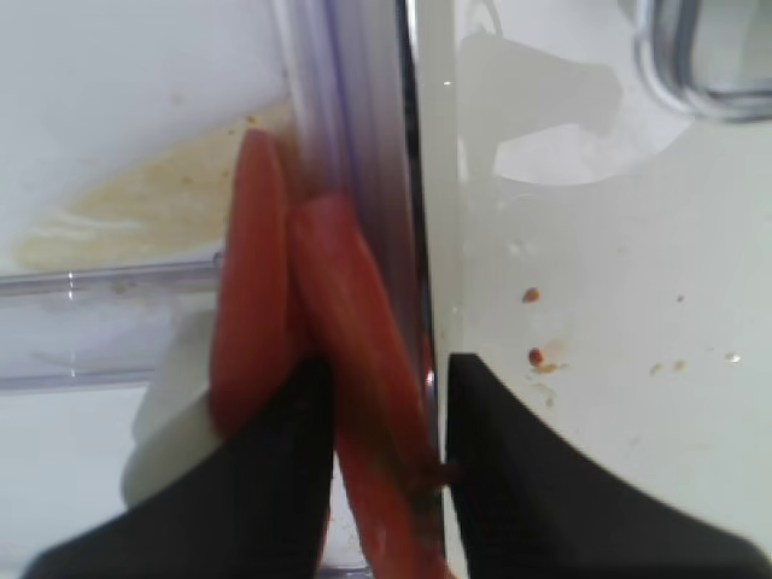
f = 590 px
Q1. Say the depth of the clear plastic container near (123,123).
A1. The estimated depth of the clear plastic container near (123,123) from the camera is 0.121 metres.

